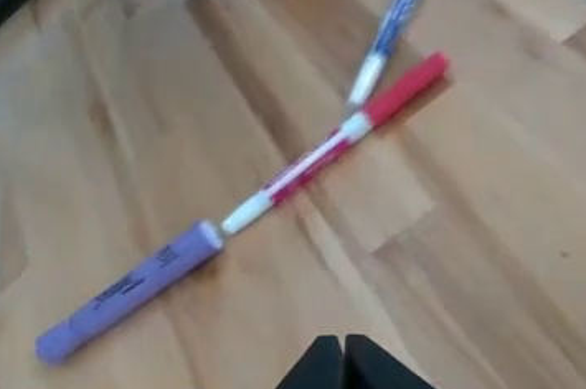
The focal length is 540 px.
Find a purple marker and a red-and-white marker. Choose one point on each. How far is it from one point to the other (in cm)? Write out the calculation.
Purple marker: pixel (195, 246), depth ≈ 27.1 cm
Red-and-white marker: pixel (426, 73), depth ≈ 25.5 cm
Gap across the image ≈ 14.0 cm
Depth gap = 27.1 − 25.5 = 1.6 cm
Straight-line distance = √(gap across the image² + depth gap²) = √(14.0² + 1.6²) = 14.1 cm
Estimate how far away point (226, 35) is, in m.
0.358
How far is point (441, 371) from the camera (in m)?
0.202
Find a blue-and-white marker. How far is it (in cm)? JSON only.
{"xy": [405, 2], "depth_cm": 28.2}
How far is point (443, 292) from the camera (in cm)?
21.4
